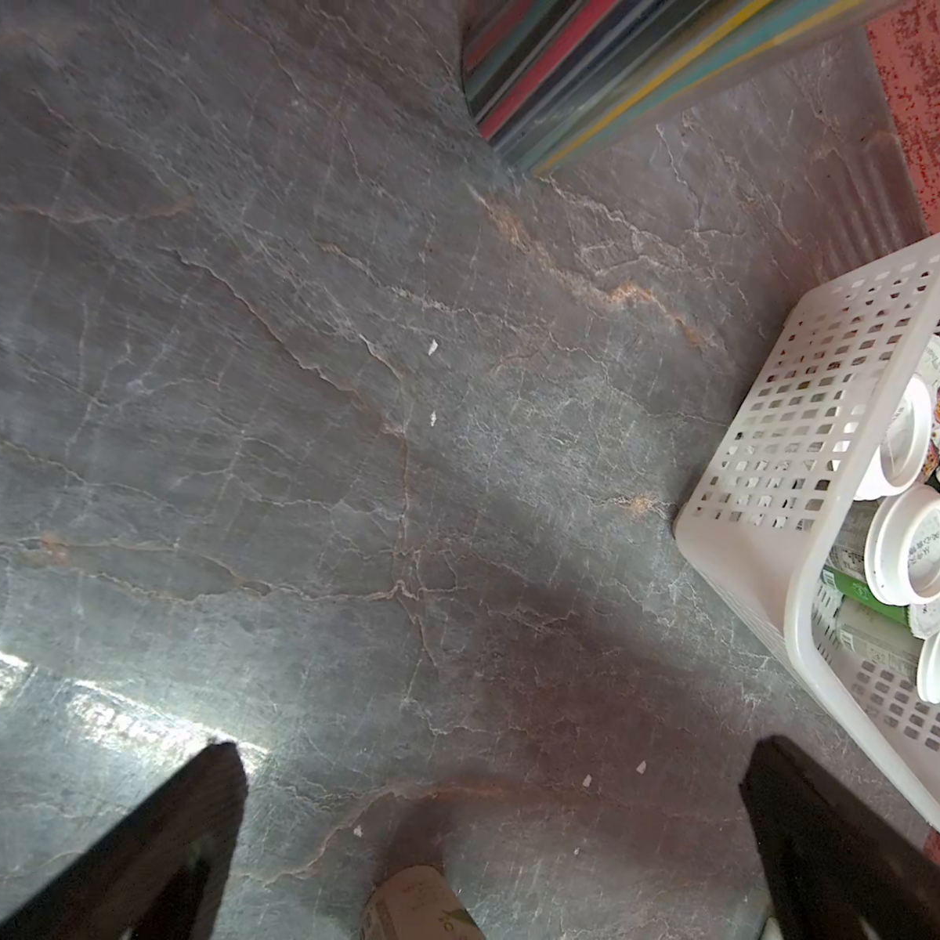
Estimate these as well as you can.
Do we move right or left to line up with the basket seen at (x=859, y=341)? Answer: Should be right.
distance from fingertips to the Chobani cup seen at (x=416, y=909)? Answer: 8.2 inches away.
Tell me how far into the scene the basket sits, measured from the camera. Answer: 11.0 inches.
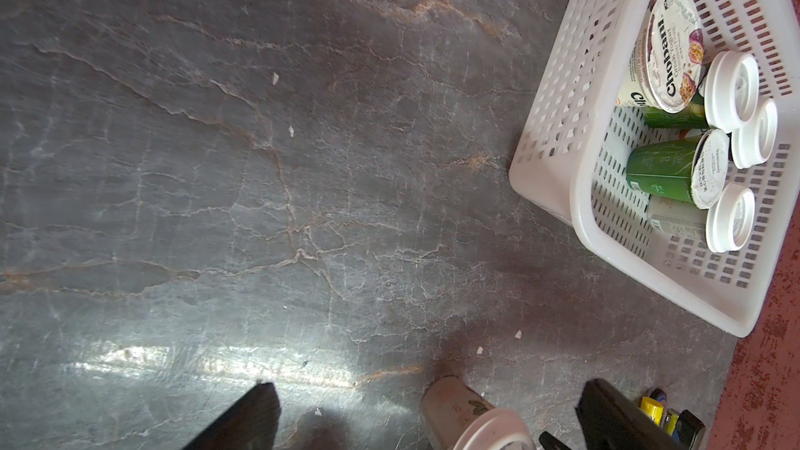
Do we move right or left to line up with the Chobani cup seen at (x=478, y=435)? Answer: Should be right.
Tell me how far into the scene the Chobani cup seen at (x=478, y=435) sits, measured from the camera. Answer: 8.3 inches.
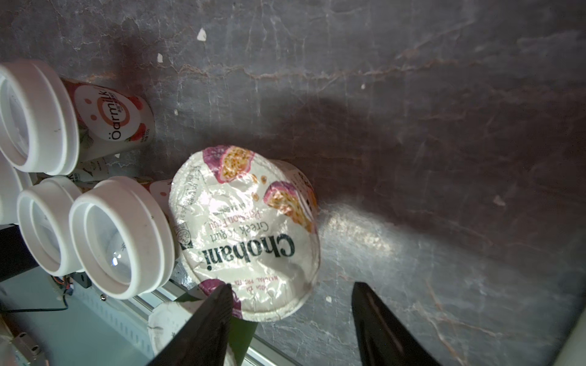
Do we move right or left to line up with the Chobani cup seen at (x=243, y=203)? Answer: Should be left.
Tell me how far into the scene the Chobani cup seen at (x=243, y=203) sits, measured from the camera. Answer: 4.3 inches.
